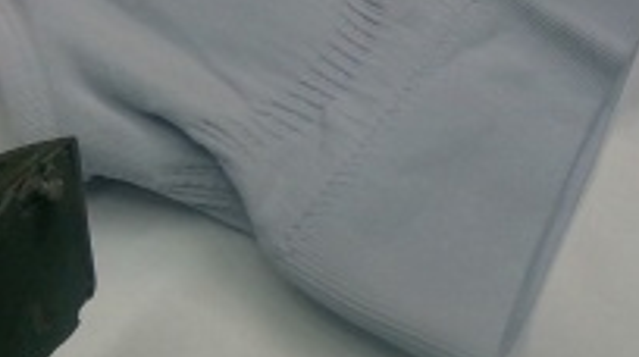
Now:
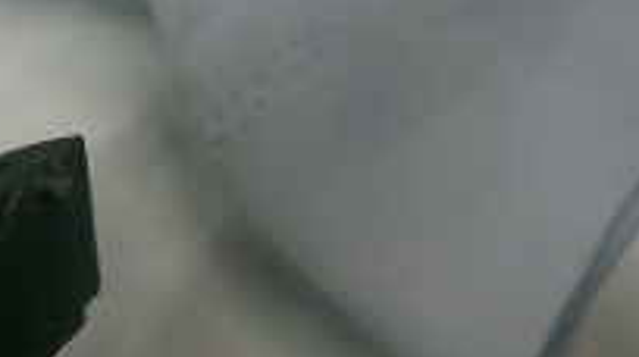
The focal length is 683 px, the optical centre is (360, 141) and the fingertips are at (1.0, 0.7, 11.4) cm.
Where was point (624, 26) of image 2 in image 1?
[501, 166]
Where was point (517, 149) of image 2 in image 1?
[460, 238]
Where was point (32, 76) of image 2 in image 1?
[144, 264]
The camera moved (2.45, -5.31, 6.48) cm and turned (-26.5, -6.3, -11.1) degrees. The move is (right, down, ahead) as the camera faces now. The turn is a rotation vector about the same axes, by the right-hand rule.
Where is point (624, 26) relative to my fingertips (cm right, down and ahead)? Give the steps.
Same point in image 1: (501, 166)
Lens distortion: small
Corrected for the turn = (501, 166) rotated by (26.5, 6.3, 11.1) degrees = (623, -132)
Parallax in y = -132 − 26 = -158 px
Pixels from centre = -132 − 141 = -273 px
Depth = (focal length × move down − pixels from centre × move ahead) / parallax = (683 × (-5.31) − (-273) × 6.48) / (-158) = (-3626.73 − (-1769.04)) / (-158) = -1857.69 / (-158) = 11.8 cm
Right of the camera = (x − centre x) × depth / focal length = (624 − 360) × 11.8 / 683 = 4.6 cm
Down from the camera = (y − centre y) × depth / focal length = (26 − 141) × 11.8 / 683 = -2.0 cm
Offset = (right, down, depth) − fingertips = (4.6, -2.0, 11.8) − (1.0, 0.7, 11.4) = (3.6, -2.7, 0.4) cm
Between the fingers? no
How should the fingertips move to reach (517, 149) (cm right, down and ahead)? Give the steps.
Same point in image 1: (460, 238)
Lens distortion: small
Corrected for the turn = (460, 238) rotated by (26.5, 6.3, 11.1) degrees = (555, -59)
Parallax in y = -59 − 149 = -208 px
Pixels from centre = -59 − 141 = -200 px
Depth = (focal length × move down − pixels from centre × move ahead) / parallax = (683 × (-5.31) − (-200) × 6.48) / (-208) = (-3626.73 − (-1296)) / (-208) = -2330.73 / (-208) = 11.2 cm
Right of the camera = (x − centre x) × depth / focal length = (517 − 360) × 11.2 / 683 = 2.6 cm
Down from the camera = (y − centre y) × depth / focal length = (149 − 141) × 11.2 / 683 = 0.1 cm
Offset = (right, down, depth) − fingertips = (2.6, 0.1, 11.2) − (1.0, 0.7, 11.4) = (1.6, -0.6, -0.2) cm
Between the fingers? yes
